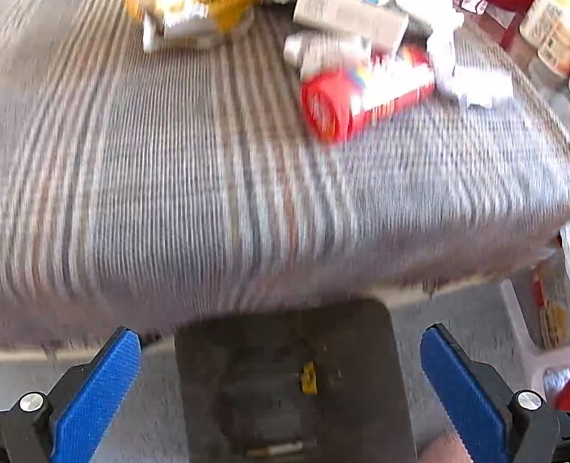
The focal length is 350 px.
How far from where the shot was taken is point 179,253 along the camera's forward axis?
0.142 meters

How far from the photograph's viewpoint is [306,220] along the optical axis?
6.08 inches

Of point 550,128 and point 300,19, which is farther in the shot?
point 550,128

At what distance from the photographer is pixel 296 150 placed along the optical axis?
0.563 feet

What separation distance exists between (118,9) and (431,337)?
0.324 metres

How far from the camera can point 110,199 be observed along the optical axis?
14.8cm

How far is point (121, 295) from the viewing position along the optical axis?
0.147 m

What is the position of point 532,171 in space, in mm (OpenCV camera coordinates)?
(172, -42, 193)

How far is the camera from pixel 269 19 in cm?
23.1

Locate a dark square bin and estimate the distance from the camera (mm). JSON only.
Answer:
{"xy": [293, 409], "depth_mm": 256}

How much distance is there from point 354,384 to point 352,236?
0.174 metres

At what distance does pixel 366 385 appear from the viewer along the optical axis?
273 millimetres

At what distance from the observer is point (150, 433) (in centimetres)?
41.3

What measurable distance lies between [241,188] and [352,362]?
0.197m

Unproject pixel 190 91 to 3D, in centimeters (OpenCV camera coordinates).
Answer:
(-5.5, -8.1, 18.4)

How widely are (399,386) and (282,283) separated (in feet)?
0.580

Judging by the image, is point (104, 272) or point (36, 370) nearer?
point (104, 272)

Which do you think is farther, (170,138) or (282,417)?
(282,417)
